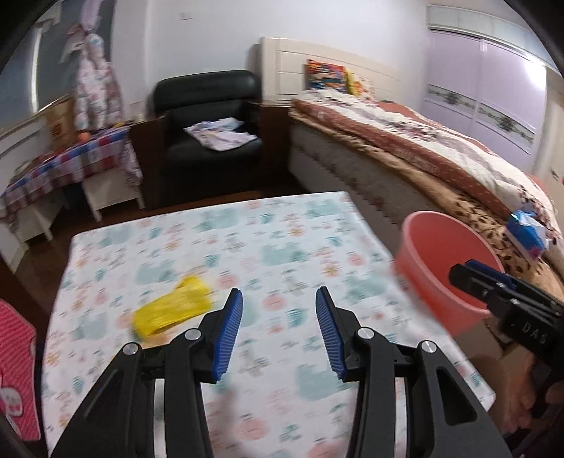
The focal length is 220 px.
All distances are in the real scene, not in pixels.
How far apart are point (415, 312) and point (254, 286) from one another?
0.20 m

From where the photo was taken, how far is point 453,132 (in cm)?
121.8

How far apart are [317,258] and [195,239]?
0.17m

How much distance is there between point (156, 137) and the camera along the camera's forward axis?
2.944ft

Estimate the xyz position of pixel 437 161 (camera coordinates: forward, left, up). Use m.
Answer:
(0.505, -0.480, 0.240)

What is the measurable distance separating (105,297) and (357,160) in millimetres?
871

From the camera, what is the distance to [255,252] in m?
0.29

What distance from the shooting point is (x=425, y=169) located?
0.55 meters

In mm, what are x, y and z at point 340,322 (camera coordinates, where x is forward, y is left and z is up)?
(89, -26, -37)

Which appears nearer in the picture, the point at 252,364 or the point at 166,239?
the point at 252,364

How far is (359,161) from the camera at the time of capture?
77.5 cm

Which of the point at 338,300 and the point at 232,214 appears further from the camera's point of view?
the point at 232,214

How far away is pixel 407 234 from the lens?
27.1 cm

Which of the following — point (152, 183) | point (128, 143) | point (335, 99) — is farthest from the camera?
point (335, 99)

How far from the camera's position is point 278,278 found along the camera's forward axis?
257 mm

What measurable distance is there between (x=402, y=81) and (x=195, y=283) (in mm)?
2916

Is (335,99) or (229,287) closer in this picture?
(229,287)

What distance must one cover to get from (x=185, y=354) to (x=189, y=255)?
227 millimetres

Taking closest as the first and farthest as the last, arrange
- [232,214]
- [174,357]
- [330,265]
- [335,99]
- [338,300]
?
[174,357] < [338,300] < [330,265] < [232,214] < [335,99]

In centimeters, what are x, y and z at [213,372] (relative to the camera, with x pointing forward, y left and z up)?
(6.4, 2.4, -4.8)

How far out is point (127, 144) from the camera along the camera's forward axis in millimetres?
849

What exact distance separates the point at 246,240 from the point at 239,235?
0.049 ft

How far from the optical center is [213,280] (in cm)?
24.8
